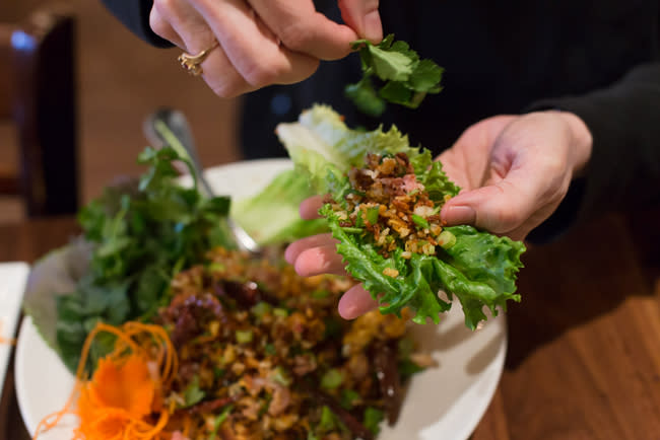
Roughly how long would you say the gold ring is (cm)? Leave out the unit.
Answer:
2
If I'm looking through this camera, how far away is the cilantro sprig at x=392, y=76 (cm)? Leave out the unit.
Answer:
35
